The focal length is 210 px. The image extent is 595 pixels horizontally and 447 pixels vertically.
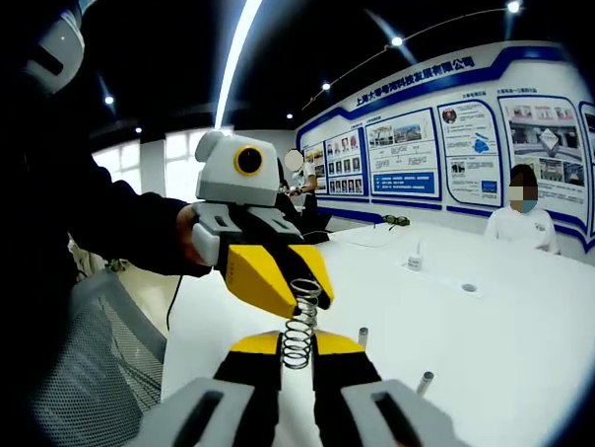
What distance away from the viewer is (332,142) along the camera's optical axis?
11.978 ft

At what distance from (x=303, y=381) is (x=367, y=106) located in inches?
128.29

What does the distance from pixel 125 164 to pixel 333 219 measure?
483.3cm

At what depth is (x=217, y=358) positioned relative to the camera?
0.239 m

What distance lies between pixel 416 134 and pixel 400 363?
8.261 feet

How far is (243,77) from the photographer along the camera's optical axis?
106.34 inches

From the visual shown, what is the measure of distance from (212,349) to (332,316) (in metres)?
0.212

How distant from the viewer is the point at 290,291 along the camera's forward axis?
3.56 inches

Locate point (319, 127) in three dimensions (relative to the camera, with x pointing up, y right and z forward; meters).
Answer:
(1.977, 0.453, 3.964)

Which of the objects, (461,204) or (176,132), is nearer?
(461,204)

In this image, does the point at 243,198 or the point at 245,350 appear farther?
the point at 243,198

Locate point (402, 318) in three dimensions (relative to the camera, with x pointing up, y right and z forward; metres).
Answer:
(-0.161, 0.182, 0.299)

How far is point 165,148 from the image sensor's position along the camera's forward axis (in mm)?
3743

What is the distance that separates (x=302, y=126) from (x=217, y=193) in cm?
502.1

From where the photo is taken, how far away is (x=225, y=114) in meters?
3.953

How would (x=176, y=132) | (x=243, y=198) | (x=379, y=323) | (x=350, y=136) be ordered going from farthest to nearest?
(x=176, y=132) > (x=350, y=136) > (x=379, y=323) > (x=243, y=198)

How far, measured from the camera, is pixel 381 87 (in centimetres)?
225.8

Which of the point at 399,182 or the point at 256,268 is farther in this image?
the point at 399,182

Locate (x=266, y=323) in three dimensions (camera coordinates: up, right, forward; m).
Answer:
(-0.174, -0.055, 0.333)

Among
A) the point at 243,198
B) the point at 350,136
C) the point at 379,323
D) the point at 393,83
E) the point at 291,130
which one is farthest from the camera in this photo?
the point at 291,130

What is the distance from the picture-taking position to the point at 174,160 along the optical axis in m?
3.881

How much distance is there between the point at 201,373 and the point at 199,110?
178.88 inches

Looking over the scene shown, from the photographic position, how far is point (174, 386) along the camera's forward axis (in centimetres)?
17.2
